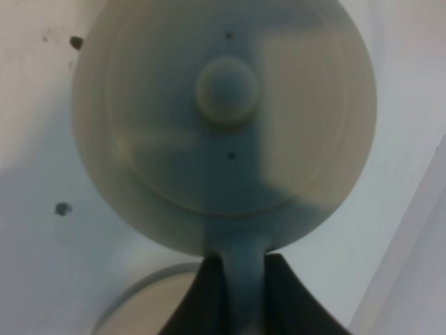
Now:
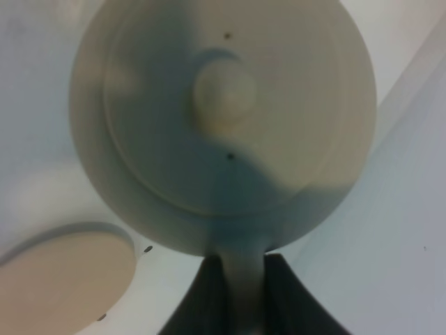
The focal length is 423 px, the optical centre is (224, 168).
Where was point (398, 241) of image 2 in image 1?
out of view
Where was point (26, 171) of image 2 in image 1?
[119, 224]
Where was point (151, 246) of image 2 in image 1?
hidden
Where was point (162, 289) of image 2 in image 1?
hidden
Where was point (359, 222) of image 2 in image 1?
out of view
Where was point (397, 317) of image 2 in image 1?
out of view
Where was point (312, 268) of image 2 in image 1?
[420, 285]
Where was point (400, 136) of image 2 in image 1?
out of view
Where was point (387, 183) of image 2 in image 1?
out of view
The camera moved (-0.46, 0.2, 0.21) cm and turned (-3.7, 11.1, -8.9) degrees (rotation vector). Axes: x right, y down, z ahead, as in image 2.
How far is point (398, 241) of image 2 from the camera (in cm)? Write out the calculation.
In image 1: out of view, so can't triangulate
Depth by eye ≈ 42.7 cm
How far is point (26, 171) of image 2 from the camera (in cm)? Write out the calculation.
In image 1: (119, 224)
Lens distortion: small
Without the rotation = (119, 224) rotated by (3.7, -11.1, 8.9) degrees = (22, 175)
Disparity in x = 22 - 26 = -4 px, too small to triangulate
Depth by eye ≈ 22.3 cm
